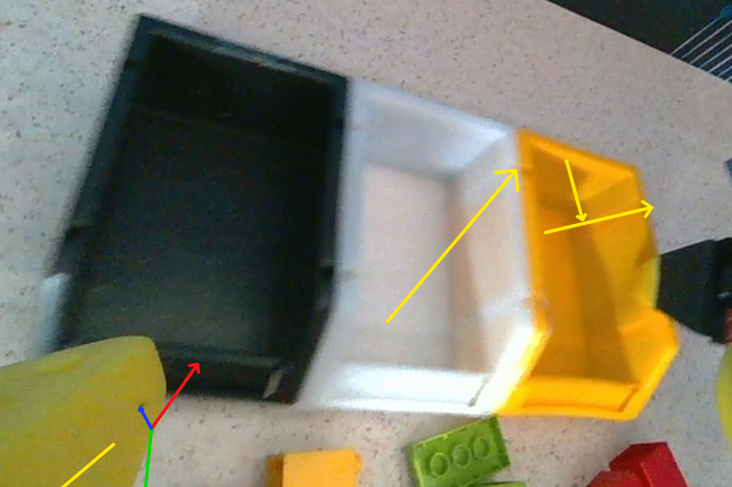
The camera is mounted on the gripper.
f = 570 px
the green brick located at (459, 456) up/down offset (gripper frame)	down: 0.24 metres
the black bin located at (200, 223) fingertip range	0.28 metres
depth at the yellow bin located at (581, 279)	0.45 metres
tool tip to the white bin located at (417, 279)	0.30 metres
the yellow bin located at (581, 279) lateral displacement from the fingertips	right: 0.11 metres
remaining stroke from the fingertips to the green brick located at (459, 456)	0.16 metres
